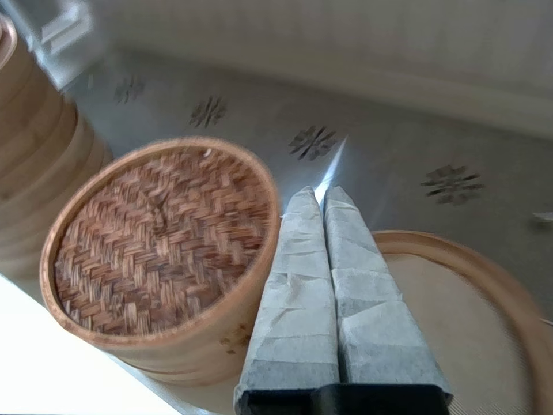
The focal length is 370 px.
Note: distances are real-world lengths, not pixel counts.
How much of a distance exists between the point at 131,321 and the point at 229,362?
13.3cm

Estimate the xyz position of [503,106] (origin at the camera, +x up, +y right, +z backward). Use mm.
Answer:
(188, 422, -669)

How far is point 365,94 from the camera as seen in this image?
77.7 centimetres

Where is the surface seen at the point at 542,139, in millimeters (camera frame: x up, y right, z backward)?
(119, 462, -623)

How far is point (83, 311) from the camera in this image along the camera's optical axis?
0.389 metres

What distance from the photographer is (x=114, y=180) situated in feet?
1.598

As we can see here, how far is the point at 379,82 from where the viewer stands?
2.522ft

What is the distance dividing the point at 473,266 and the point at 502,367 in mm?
100

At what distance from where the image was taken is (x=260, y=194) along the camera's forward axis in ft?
1.409

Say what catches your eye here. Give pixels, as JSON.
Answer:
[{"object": "lid", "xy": [161, 242]}]

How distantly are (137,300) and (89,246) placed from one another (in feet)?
0.323

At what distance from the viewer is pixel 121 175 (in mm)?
489

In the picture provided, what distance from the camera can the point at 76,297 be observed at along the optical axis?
1.311 ft

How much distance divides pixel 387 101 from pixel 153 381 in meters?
0.649

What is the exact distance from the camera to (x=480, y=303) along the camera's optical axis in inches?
15.02
